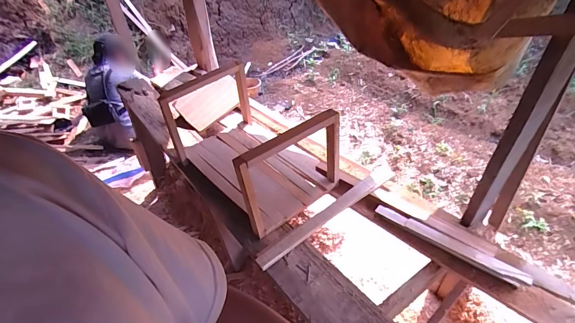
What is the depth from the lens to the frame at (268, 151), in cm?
100.0
